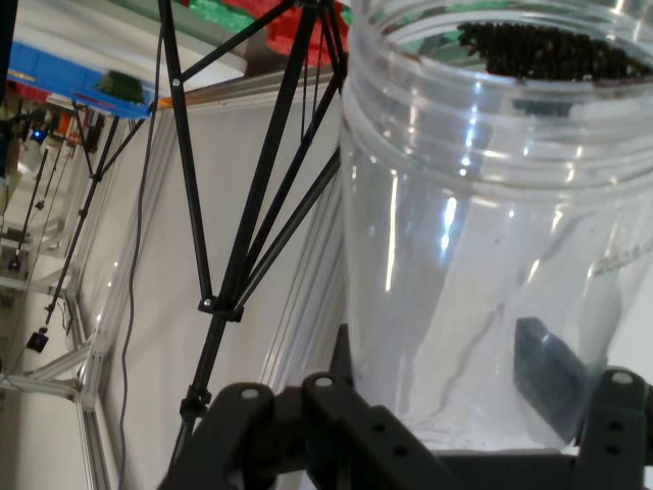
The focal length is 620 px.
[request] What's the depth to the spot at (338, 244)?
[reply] 1072 mm
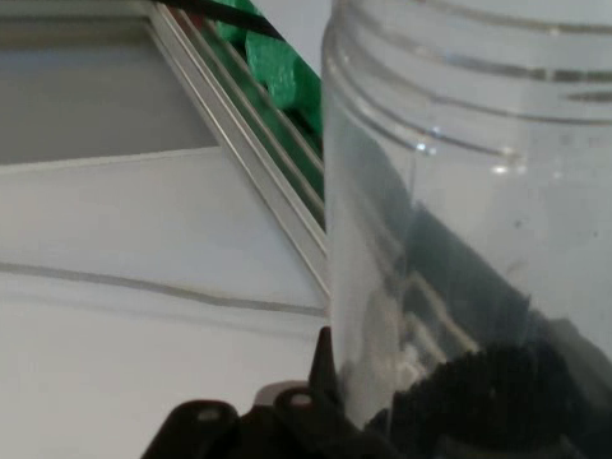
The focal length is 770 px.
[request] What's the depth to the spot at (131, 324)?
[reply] 646 mm
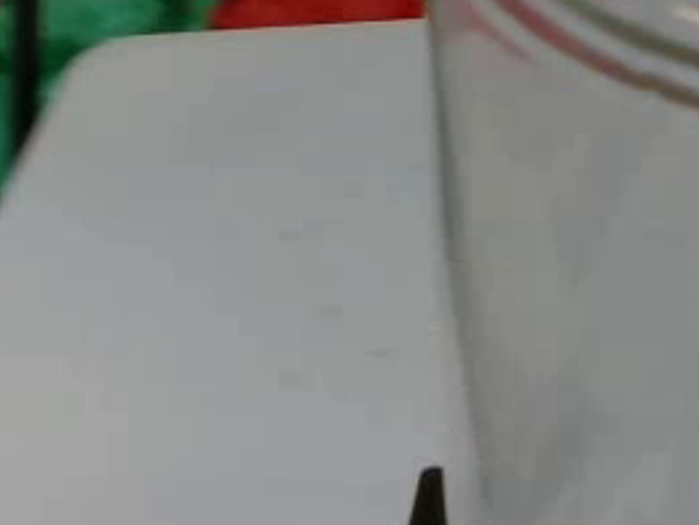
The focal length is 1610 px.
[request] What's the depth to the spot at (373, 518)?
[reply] 558 mm
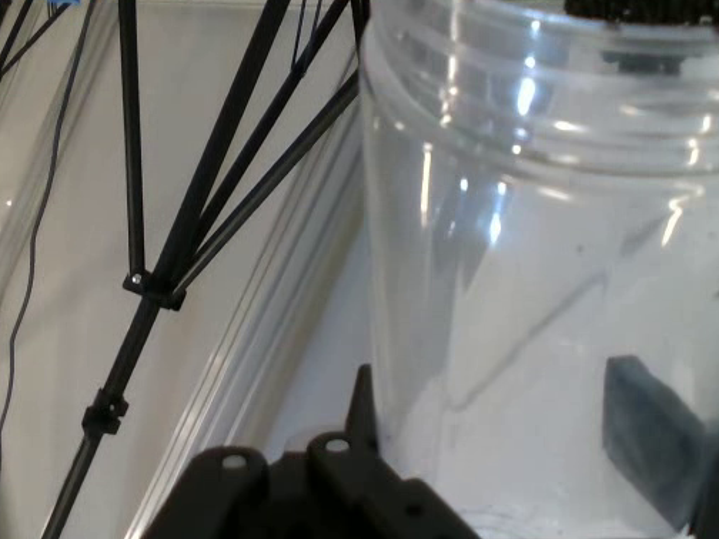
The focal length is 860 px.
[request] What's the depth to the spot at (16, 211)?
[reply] 2971 mm
